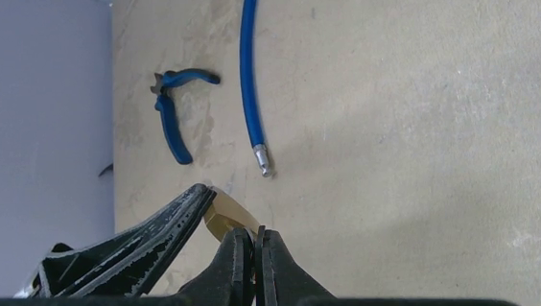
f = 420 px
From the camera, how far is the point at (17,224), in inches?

Around 24.0 inches

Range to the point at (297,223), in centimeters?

Around 35.5 centimeters

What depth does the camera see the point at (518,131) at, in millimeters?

Around 233 millimeters

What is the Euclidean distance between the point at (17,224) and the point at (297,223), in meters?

Around 0.480 meters

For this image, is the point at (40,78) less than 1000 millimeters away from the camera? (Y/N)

Y

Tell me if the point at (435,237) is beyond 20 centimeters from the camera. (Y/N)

Y

